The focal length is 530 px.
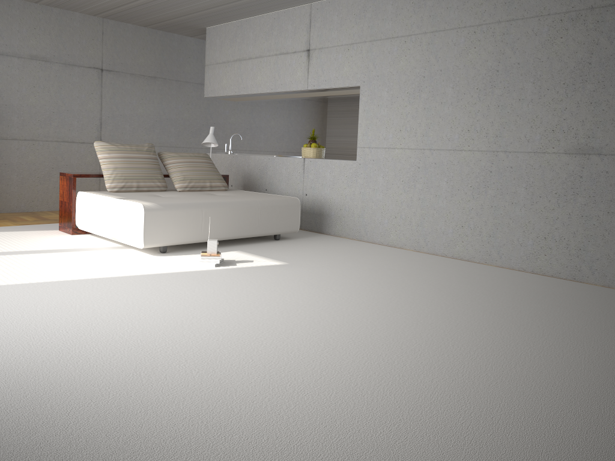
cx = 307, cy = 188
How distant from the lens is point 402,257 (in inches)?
227

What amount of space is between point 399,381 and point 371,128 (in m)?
4.40

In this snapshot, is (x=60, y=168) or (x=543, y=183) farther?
(x=60, y=168)

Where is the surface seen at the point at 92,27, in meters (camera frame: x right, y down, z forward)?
(-3.48, -2.60, 8.57)

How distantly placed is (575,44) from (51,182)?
24.4 feet

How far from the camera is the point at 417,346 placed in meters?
3.05

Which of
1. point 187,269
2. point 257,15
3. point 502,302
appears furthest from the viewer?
point 257,15

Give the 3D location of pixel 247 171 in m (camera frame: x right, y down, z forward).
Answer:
(-0.95, -0.25, 8.34)

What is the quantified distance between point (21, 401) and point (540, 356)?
8.55 ft

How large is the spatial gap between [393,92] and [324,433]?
4.89m

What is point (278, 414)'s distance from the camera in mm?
2180

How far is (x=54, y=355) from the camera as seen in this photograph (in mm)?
2688

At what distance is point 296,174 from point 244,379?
516cm

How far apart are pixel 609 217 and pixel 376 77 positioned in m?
3.04

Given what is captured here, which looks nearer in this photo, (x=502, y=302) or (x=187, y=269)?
(x=502, y=302)

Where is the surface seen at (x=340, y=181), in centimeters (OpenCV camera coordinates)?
(43, -9, 698)

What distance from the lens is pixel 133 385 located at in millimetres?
2383

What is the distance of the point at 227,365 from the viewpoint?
2.65 metres

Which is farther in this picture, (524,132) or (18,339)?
(524,132)

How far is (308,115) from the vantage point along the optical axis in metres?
12.2

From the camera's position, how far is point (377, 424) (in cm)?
213

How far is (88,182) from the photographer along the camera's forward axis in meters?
8.72

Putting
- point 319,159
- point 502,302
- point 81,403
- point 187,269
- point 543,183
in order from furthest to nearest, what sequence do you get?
point 319,159, point 543,183, point 187,269, point 502,302, point 81,403
